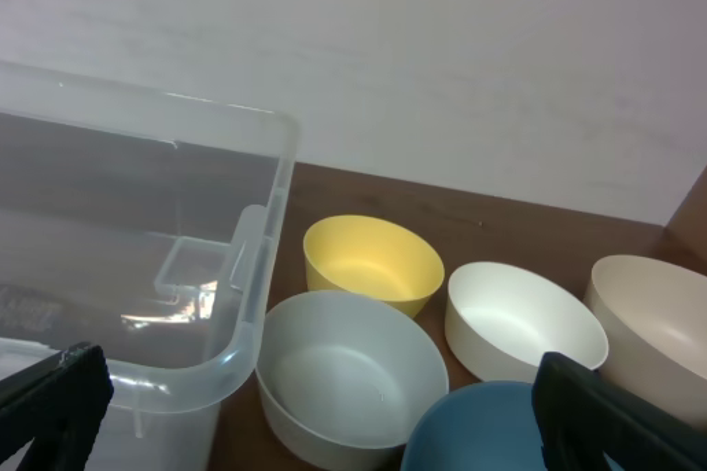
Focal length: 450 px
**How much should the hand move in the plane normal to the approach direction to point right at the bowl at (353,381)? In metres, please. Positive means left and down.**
[-0.026, 0.153]

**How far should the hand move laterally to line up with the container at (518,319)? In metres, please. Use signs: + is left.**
-0.175

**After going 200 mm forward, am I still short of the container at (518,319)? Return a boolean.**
true

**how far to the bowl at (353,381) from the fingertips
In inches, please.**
8.8

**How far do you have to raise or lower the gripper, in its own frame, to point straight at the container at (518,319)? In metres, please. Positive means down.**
0.165

